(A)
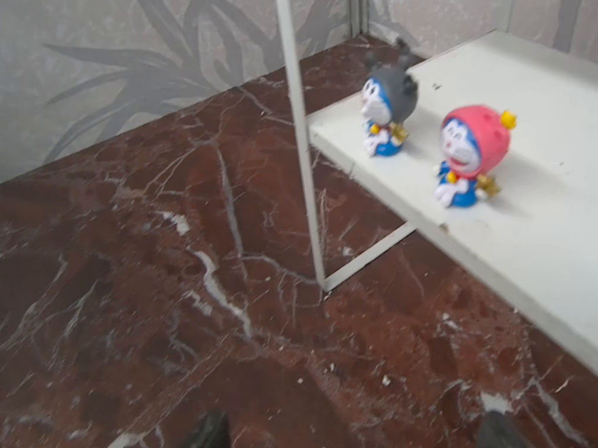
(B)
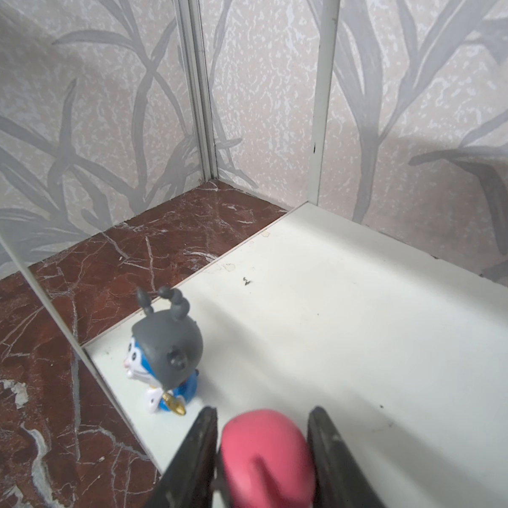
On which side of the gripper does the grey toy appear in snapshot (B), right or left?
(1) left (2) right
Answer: 1
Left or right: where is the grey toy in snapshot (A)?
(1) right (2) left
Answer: 1
